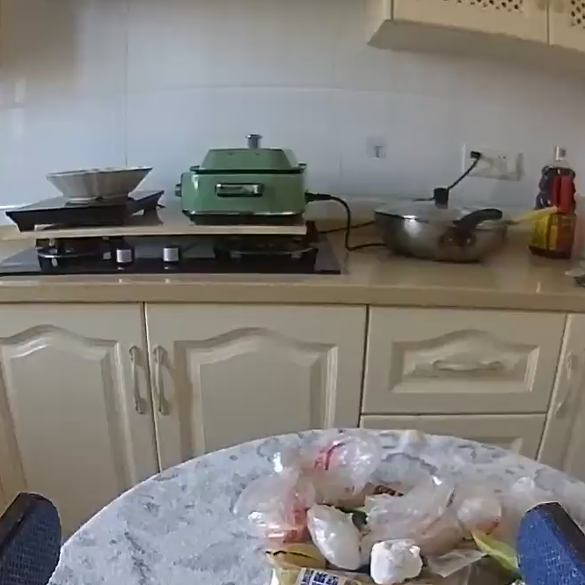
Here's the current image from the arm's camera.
[request] What's the end-to-end length of the green cooker @ [252, 181]?
1: 3.0 cm
2: 11.9 cm
3: 6.0 cm
4: 23.6 cm
[reply] 4
[request] If I drew a straight line from the stove @ [130, 252] to the green cooker @ [252, 181], how long would it be?
1: 6.1 cm
2: 28.2 cm
3: 13.2 cm
[reply] 2
